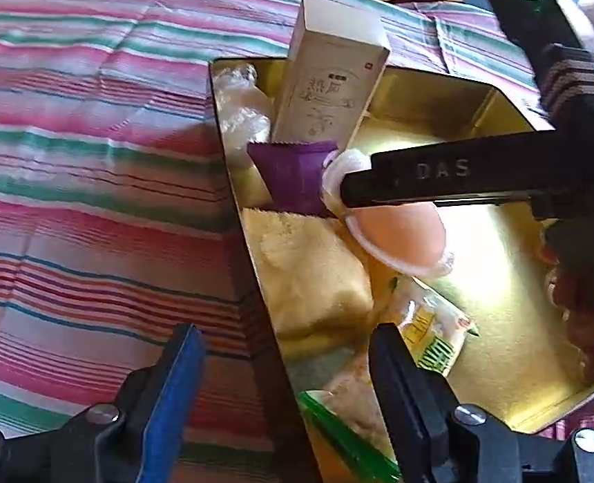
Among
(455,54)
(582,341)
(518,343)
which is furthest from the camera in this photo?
(455,54)

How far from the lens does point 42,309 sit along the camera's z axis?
0.192 meters

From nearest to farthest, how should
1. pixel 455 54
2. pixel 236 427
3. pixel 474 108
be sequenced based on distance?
pixel 236 427 → pixel 474 108 → pixel 455 54

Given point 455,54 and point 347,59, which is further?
point 455,54

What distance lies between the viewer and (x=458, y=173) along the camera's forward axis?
14.5 cm

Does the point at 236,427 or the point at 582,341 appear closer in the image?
the point at 582,341

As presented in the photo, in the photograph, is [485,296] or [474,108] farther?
[474,108]

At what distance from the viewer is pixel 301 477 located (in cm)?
18.2

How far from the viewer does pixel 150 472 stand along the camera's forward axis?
0.068 meters

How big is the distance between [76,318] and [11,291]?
41 millimetres

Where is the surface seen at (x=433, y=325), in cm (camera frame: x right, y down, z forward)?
(7.2, 4.5, 21.5)

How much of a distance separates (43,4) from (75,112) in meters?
0.217

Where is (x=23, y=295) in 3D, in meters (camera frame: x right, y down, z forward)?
(-0.145, 0.031, 0.192)

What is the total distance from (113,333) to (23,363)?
0.168 ft

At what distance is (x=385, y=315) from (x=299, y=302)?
0.176ft

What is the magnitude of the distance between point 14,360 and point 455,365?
245mm

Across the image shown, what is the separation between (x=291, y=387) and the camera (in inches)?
6.03

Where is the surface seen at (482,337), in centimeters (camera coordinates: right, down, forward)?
(12.1, 6.3, 25.4)

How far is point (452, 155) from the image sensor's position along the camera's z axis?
146mm

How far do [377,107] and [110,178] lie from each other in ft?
0.742

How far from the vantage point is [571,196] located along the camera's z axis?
0.124 metres

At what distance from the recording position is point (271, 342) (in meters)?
0.168

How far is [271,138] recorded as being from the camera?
0.898ft
